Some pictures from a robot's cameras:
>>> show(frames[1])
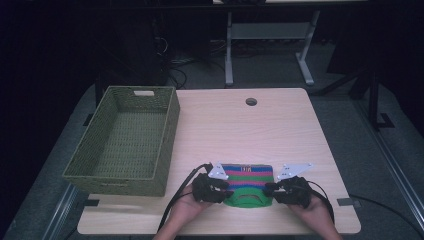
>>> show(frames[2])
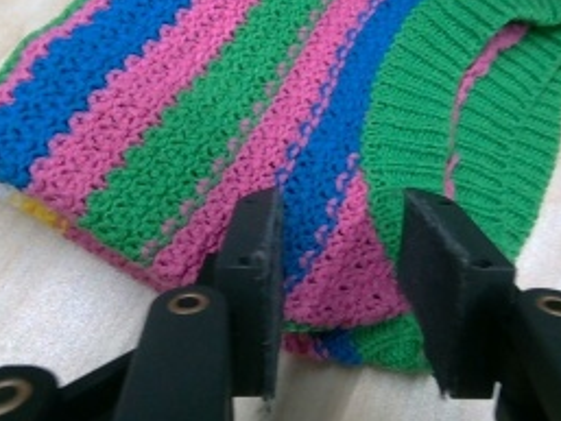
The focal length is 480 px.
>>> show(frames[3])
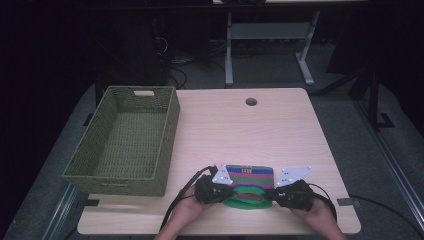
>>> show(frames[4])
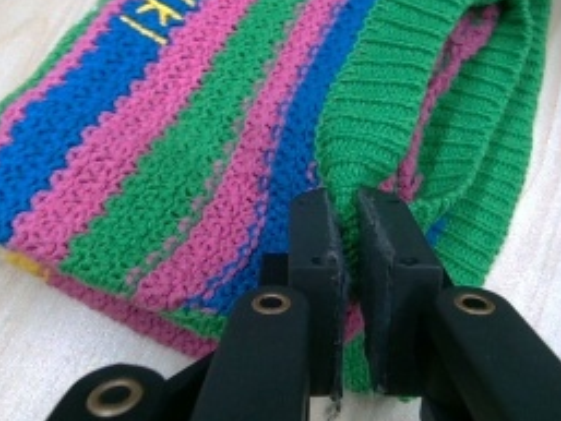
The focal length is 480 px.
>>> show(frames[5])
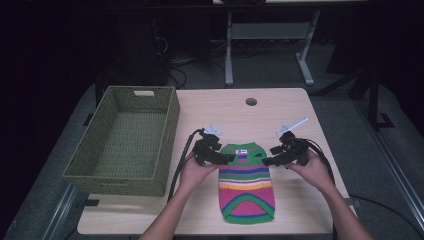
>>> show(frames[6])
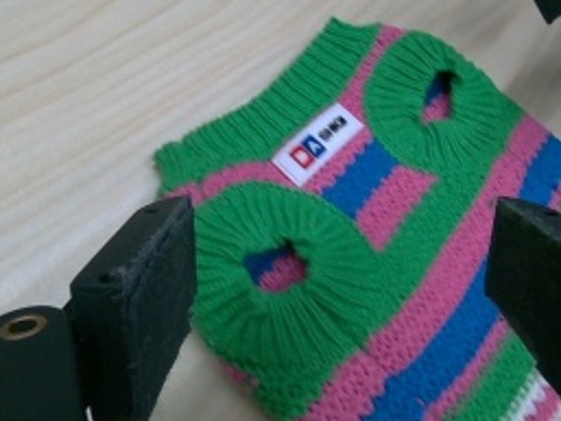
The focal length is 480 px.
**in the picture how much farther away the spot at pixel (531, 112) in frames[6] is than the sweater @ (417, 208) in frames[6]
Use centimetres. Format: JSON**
{"estimate_cm": 4.3}

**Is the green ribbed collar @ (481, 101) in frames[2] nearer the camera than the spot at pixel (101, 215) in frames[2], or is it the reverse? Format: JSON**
{"estimate": "spot at pixel (101, 215) in frames[2]"}

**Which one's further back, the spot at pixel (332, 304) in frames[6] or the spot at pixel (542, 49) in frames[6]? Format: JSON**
{"estimate": "spot at pixel (542, 49) in frames[6]"}

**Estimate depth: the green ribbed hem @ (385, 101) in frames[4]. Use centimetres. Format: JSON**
{"estimate_cm": 11.0}

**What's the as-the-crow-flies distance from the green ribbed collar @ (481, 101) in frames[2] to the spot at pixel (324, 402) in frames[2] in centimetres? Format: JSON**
{"estimate_cm": 9.6}

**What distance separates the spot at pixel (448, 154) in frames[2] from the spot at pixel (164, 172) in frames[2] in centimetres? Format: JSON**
{"estimate_cm": 7.2}

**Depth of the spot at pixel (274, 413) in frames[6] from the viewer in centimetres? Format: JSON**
{"estimate_cm": 13.4}

